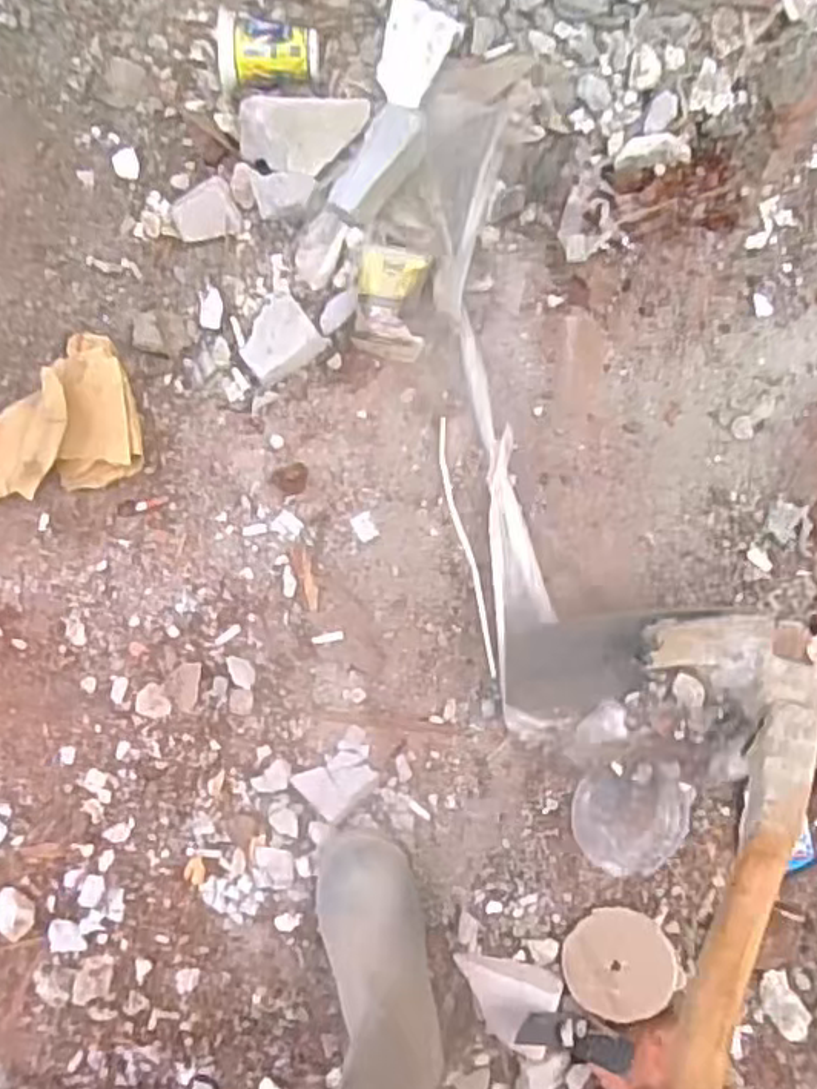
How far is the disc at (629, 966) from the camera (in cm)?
87.7
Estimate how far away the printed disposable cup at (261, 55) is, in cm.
86.4
